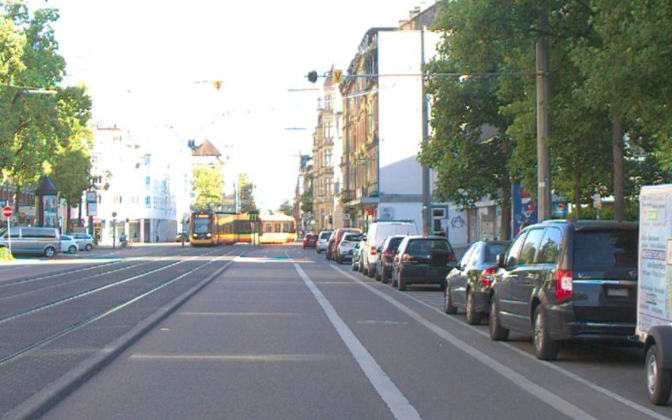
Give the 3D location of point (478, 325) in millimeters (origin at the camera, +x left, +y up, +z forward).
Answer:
(-2465, -1902, 22300)

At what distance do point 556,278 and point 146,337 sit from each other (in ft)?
19.9

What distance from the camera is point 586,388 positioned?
13325 millimetres

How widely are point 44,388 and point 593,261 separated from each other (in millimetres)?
7286

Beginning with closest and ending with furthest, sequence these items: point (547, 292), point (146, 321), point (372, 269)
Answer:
point (547, 292), point (146, 321), point (372, 269)

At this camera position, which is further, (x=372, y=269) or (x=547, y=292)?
(x=372, y=269)

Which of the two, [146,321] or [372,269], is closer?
[146,321]

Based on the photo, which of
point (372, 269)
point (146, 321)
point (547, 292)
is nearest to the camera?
point (547, 292)

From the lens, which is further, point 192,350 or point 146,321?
point 146,321

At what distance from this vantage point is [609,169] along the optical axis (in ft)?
129

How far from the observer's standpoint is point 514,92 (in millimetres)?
40732

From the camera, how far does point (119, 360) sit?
15203 millimetres

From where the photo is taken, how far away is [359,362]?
1560cm

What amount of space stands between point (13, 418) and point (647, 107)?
22.1 meters

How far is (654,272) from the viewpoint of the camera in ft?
43.4

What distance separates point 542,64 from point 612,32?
935 cm

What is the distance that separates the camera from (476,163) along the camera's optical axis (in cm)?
5159

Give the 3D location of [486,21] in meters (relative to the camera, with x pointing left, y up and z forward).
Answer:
(-4.00, 4.77, 34.28)

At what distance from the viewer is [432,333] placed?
20.5 metres

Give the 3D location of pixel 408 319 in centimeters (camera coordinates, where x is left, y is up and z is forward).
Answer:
(-131, -189, 2315)

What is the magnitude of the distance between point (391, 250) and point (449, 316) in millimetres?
16053

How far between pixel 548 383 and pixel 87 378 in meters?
4.93

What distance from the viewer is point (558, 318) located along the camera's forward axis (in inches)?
627
